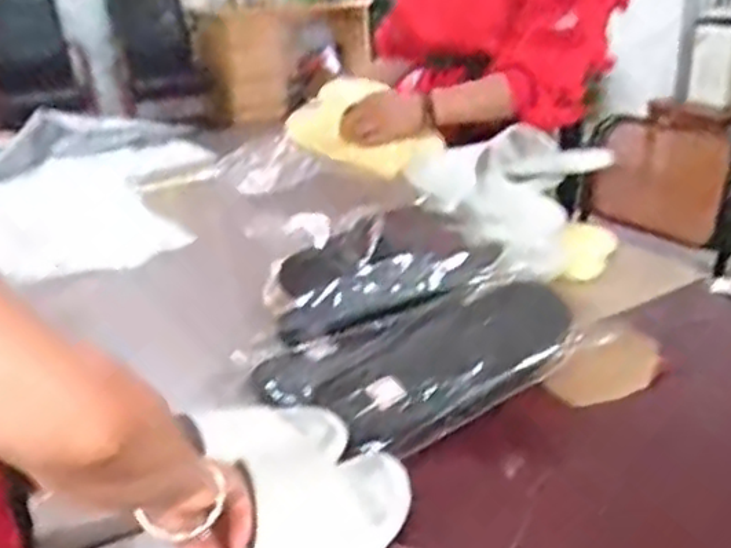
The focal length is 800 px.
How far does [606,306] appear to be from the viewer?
1108 mm

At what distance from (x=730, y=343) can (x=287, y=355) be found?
55.7cm

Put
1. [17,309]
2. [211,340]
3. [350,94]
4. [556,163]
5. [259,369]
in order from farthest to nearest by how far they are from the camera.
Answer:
[350,94], [556,163], [211,340], [259,369], [17,309]

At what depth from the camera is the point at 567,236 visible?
1.209 m

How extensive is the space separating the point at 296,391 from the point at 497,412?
0.214 metres

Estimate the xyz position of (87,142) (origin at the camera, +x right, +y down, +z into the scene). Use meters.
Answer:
(-0.928, -0.439, 2.741)

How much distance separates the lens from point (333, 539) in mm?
661

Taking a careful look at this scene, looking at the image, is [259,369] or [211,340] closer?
[259,369]

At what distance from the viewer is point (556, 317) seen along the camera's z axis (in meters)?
0.860

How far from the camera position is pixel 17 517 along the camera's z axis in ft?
2.044

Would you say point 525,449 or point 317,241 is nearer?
point 525,449

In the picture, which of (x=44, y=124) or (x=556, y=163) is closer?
(x=556, y=163)

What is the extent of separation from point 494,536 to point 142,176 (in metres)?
2.097

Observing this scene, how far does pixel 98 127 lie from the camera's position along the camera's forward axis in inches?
109.35

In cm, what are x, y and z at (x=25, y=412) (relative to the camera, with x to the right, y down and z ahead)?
(-15.3, 6.3, 36.7)

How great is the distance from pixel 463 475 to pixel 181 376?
0.436 metres

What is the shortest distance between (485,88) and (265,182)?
1.511 feet

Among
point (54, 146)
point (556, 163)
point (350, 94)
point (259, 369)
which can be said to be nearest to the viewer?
point (259, 369)

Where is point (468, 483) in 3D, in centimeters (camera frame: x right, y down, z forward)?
(9.5, 19.3, 72.8)

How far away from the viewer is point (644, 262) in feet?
4.152

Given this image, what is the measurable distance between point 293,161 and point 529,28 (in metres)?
0.495

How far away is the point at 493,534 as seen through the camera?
2.209 feet

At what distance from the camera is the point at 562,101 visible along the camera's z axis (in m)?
1.430
